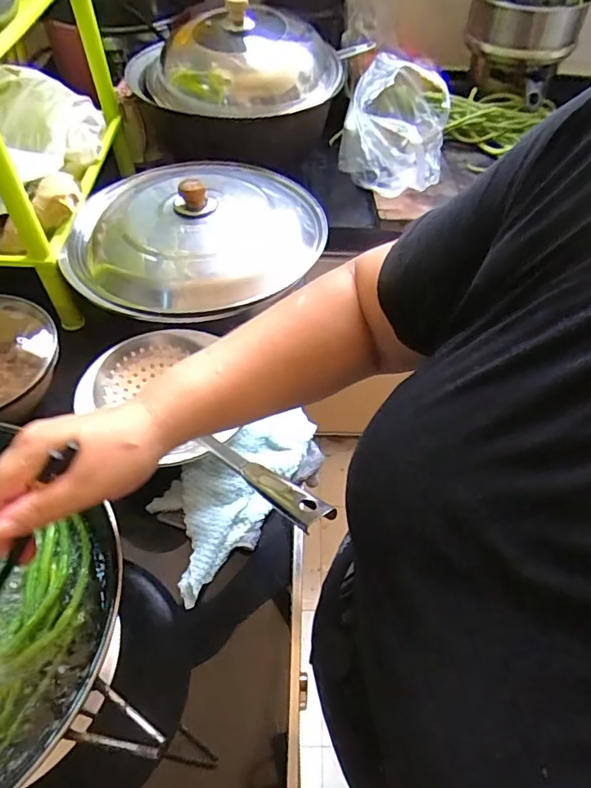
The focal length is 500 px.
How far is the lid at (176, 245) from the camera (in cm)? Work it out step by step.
Edges: (60, 253), (328, 235)
Physical span ≈ 35.5 cm
Apparent span = √((328 − 60)² + (253 − 235)²) = 269 px
Distance from the camera = focal length × physical span ÷ apparent span = 500 × 35.5 ÷ 269 = 66.0 cm
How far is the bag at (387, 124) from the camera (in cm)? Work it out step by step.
Edges: (394, 53), (394, 198)
Physical span ≈ 25.8 cm
Apparent span = 198 − 53 = 145 px
Distance from the camera = focal length × physical span ÷ apparent span = 500 × 25.8 ÷ 145 = 89.0 cm
